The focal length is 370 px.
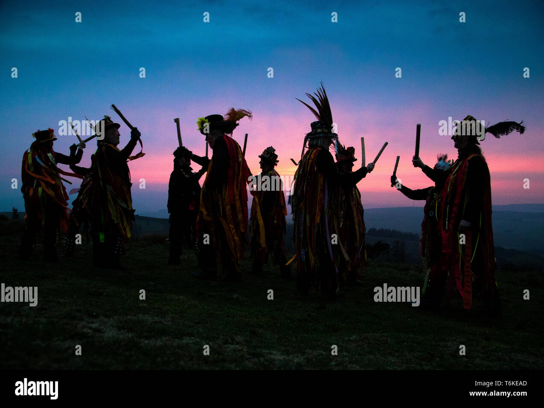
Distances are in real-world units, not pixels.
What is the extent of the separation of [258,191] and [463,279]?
3861 mm

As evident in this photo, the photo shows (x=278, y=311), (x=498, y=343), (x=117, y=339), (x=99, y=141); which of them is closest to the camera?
(x=117, y=339)

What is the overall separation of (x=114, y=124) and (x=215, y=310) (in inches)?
147

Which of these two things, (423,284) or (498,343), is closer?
(498,343)

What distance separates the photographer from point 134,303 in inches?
151

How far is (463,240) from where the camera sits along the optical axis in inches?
175

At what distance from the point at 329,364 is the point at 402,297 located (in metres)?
3.05

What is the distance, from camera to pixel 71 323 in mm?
2790

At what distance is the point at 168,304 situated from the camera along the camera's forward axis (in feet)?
13.3

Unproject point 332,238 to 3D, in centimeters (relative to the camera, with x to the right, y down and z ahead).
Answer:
(83, 48, 508)

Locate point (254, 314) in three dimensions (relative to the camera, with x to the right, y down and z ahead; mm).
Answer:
(-197, 1210, 4023)

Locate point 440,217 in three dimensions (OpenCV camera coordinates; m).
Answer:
(2.19, 0.17, 4.77)

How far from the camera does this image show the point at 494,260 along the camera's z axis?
4481mm

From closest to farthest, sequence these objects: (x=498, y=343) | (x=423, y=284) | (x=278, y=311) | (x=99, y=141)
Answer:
(x=498, y=343), (x=278, y=311), (x=423, y=284), (x=99, y=141)

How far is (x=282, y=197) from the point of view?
7.05 meters

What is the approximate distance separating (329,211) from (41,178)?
4786 mm

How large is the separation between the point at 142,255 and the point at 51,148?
284 cm

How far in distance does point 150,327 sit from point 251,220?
3953mm

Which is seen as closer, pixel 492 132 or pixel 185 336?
pixel 185 336

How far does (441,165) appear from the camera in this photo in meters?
5.53

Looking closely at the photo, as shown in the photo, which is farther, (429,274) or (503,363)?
(429,274)

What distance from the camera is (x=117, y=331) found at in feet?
9.21

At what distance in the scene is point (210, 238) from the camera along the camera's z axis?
576 cm
